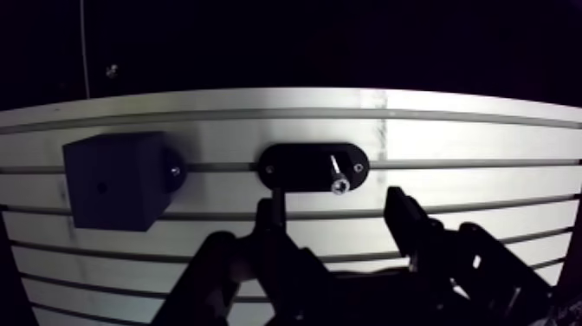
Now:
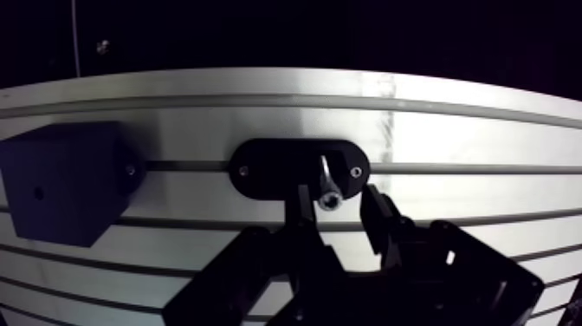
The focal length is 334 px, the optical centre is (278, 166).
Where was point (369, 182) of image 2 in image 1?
[369, 176]
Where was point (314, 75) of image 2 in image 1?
[322, 93]
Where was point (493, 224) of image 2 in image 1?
[479, 210]
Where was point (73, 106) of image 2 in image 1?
[121, 119]
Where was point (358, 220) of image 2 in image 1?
[361, 209]
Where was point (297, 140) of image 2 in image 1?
[310, 144]
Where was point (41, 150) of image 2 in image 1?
[105, 151]
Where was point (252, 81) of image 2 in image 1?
[274, 98]
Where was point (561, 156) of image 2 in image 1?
[534, 150]
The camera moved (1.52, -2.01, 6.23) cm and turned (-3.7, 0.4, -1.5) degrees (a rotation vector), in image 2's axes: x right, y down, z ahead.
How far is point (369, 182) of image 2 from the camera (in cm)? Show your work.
In image 1: (369, 176)
Lens distortion: small
Corrected for the turn = (369, 176) rotated by (3.7, -0.4, 1.5) degrees = (366, 157)
Parallax in y = 157 - 182 = -25 px
Pixels from centre = 157 - 166 = -9 px
Depth = (focal length * move down - pixels from centre * move ahead) / parallax = (334 * (-2.01) - (-9) * 6.23) / (-25) = (-671.34 - (-56.07)) / (-25) = -615.27 / (-25) = 24.6 cm
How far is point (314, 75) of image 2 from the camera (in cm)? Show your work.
In image 1: (322, 93)
Lens distortion: small
Corrected for the turn = (322, 93) rotated by (3.7, -0.4, 1.5) degrees = (323, 71)
Parallax in x = 323 - 314 = 9 px, too small to triangulate
Depth by eye ≈ 23.2 cm
